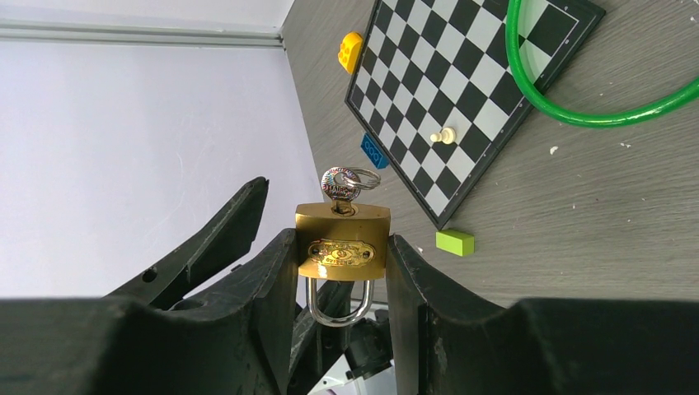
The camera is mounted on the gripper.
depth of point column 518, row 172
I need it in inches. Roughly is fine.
16 in
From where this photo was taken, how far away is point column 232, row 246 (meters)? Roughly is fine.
0.21 m
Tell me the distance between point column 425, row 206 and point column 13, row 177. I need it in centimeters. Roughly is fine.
77 cm
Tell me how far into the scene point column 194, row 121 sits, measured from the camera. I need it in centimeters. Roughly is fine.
86 cm
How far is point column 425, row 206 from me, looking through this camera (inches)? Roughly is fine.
21 in
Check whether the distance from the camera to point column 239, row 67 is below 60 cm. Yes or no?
No
